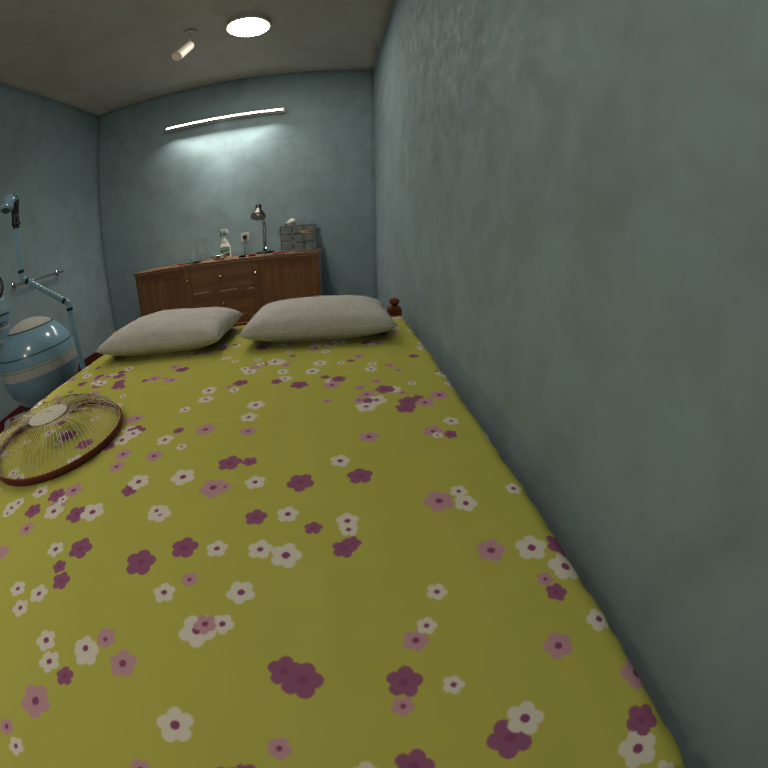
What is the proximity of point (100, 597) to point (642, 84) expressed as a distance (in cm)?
103.3

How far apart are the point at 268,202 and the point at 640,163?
337.1 cm

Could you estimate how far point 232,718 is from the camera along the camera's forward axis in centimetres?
26.7

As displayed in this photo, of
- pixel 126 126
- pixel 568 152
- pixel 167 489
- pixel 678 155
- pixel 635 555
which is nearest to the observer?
pixel 678 155

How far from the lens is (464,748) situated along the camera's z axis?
24.5cm

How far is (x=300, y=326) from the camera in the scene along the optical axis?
4.598ft

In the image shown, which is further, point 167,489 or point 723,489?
point 167,489

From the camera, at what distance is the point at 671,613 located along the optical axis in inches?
12.43

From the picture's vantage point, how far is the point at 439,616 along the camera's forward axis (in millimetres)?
413

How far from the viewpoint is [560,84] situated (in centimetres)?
44.7

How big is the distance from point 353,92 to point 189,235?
6.770 ft

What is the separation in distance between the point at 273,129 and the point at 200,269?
1.475m

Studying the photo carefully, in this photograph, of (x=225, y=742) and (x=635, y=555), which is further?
(x=635, y=555)

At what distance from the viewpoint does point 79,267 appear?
2584mm

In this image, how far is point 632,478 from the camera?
43.1 cm

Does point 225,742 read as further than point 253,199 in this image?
No

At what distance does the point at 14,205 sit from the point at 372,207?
2.876 metres

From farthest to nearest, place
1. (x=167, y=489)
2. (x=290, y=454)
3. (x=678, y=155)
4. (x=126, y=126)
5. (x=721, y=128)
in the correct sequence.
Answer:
(x=126, y=126)
(x=290, y=454)
(x=167, y=489)
(x=678, y=155)
(x=721, y=128)

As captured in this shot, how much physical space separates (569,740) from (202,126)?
4.169m

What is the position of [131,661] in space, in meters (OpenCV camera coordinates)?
(-0.320, 0.352, 0.304)

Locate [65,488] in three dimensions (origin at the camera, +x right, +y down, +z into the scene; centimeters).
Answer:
(-70.2, 23.0, 59.3)

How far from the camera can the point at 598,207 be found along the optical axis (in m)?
0.450

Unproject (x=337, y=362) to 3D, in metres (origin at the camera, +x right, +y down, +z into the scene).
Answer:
(-0.157, -0.073, 1.260)
